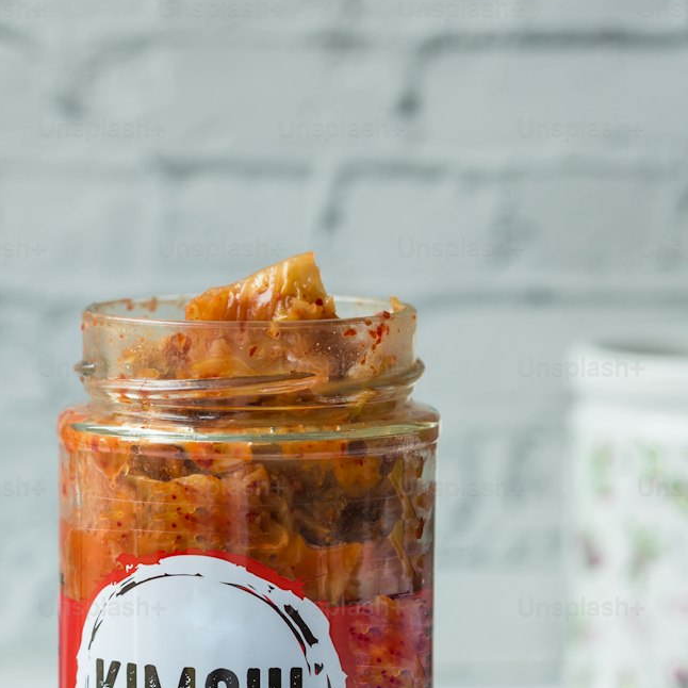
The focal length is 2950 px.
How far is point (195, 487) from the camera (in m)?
0.613
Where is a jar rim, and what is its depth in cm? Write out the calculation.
Position in the image: (246, 353)
Opposite edges: (83, 353), (412, 353)
Apparent size = 412 - 83 = 329 px
True size ~ 6.9 cm
Distance from the camera = focal length * true size / apparent size = 2950 * 6.9 / 329 = 61.9 cm
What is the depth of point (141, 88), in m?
1.040
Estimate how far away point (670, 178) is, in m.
1.053
